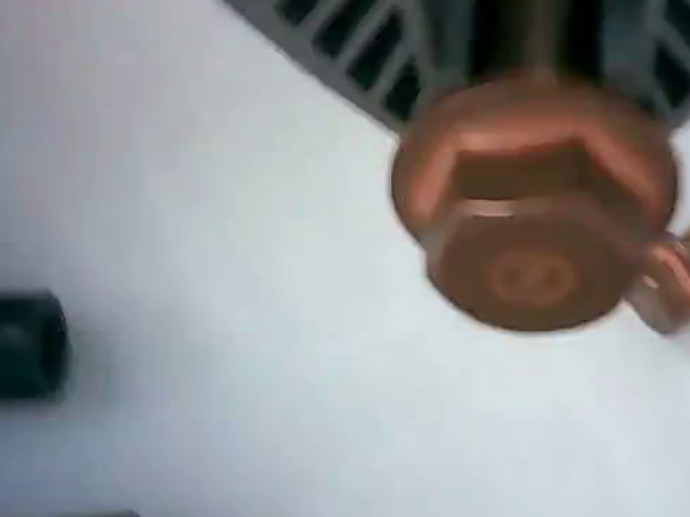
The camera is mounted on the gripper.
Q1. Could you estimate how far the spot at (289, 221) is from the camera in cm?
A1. 23.3 centimetres

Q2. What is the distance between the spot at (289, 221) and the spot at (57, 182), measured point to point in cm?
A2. 8.5 centimetres

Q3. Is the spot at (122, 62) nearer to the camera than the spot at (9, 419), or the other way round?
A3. The spot at (122, 62)

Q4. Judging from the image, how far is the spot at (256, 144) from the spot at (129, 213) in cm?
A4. 5.4 centimetres

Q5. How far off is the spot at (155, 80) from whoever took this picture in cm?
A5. 22.3 centimetres

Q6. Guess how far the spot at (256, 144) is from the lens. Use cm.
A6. 22.7 centimetres

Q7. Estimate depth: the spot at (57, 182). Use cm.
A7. 23.3 centimetres

